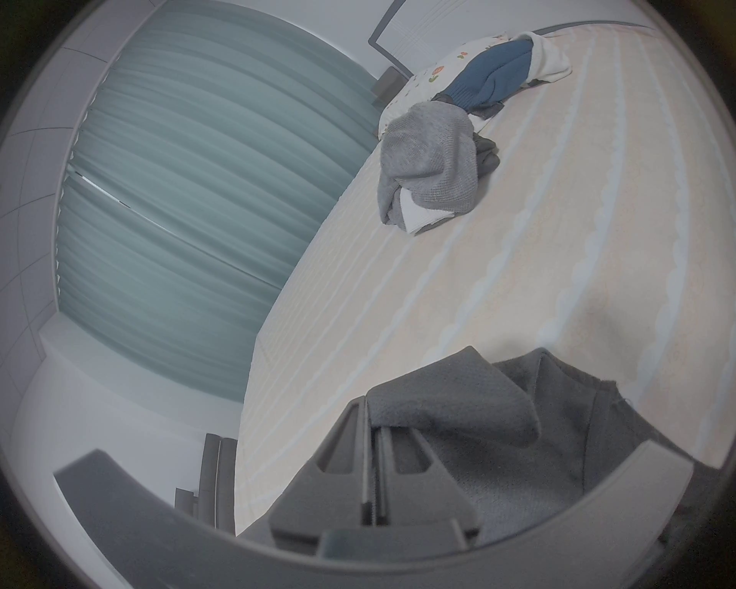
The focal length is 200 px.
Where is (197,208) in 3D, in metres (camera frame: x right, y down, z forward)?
(-1.141, -0.576, 1.006)

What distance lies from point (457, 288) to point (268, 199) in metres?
1.352

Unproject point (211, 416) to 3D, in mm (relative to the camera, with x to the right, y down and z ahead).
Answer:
(-1703, 1322, 1592)

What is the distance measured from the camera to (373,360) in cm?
26.3

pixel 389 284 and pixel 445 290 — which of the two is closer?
pixel 445 290

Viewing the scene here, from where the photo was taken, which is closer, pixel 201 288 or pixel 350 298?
pixel 350 298

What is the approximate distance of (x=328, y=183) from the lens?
122.4 centimetres

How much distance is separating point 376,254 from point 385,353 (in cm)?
20.9

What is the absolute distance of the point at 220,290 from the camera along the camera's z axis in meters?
1.309

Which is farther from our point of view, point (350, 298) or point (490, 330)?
point (350, 298)

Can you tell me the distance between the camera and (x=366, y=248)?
44.3 cm

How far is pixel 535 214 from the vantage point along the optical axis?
15.3cm

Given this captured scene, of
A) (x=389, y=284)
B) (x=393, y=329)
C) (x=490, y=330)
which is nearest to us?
(x=490, y=330)

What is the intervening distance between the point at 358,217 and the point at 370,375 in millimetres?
490

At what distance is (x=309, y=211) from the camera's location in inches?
49.54

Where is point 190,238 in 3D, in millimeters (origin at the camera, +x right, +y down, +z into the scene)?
(-1239, -393, 1068)

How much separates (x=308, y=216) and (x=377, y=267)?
1.110m

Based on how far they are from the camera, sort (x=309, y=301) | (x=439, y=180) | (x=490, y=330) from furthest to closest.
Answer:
(x=309, y=301) → (x=439, y=180) → (x=490, y=330)

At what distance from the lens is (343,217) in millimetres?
762

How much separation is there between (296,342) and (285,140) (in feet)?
4.103

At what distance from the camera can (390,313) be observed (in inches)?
10.93

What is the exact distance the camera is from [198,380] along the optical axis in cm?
164.7

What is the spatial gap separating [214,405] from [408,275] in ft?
8.644
